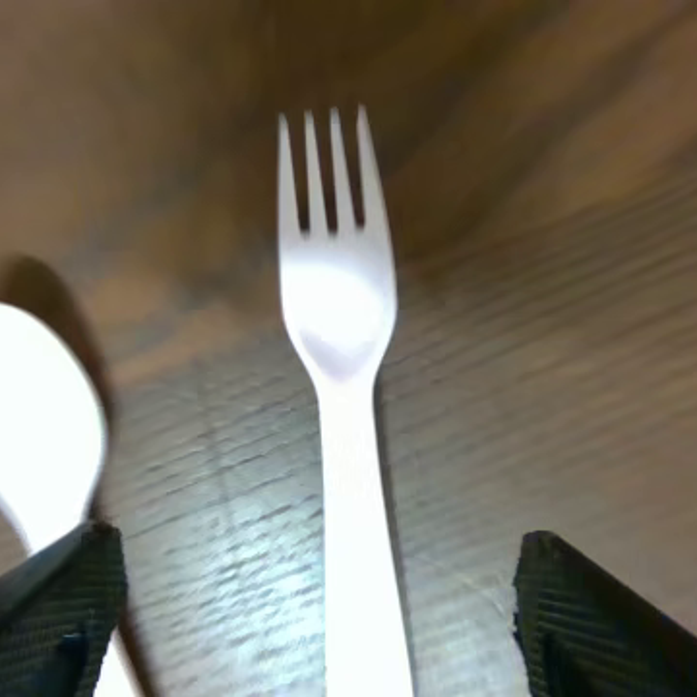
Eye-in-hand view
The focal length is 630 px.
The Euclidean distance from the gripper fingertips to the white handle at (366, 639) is 7.3 centimetres.
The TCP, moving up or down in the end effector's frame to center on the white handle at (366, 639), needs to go 6.0 centimetres down.
